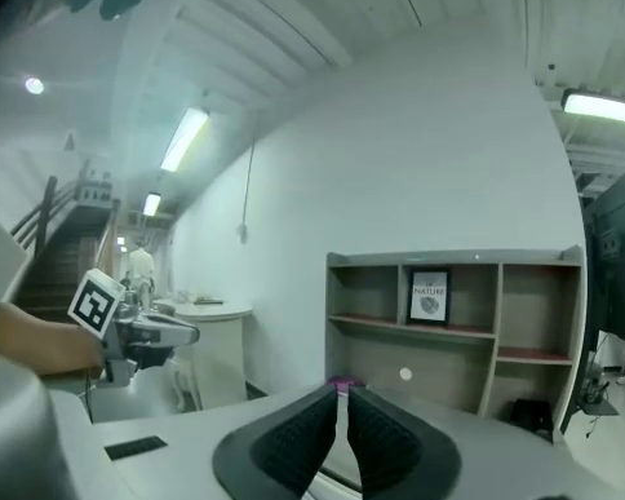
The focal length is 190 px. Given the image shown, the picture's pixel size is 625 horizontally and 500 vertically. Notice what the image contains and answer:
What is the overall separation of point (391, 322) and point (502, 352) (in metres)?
0.401

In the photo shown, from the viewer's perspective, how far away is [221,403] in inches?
34.60

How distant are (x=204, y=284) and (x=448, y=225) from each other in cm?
243.1

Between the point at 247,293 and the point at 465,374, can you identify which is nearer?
the point at 465,374

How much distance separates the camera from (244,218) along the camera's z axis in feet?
5.556

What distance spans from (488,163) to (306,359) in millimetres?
1303

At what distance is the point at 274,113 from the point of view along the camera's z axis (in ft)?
5.600

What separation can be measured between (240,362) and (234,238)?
1.107 metres

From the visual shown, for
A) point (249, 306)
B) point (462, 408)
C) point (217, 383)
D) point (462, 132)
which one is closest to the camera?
point (462, 408)

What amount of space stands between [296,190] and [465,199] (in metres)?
0.963

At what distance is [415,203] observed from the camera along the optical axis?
0.742 metres

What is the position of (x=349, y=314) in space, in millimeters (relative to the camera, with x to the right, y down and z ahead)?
(157, 280, 800)

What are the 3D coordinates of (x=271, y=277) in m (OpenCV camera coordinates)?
(-0.279, 0.179, 1.317)

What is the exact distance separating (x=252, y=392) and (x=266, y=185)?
1641mm

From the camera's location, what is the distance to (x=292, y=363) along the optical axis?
1.085m

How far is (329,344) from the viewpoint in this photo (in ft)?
2.553

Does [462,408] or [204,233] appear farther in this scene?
[204,233]

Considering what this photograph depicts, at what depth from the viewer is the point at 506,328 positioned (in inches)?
15.90

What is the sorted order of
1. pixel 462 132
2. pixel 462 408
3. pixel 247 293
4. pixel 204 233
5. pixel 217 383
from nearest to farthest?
pixel 462 408
pixel 462 132
pixel 217 383
pixel 247 293
pixel 204 233

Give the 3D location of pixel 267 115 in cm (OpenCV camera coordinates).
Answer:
(-46.0, -131.3, 178.2)

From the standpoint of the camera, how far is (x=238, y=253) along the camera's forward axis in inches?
66.44

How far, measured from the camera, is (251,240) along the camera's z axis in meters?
1.564
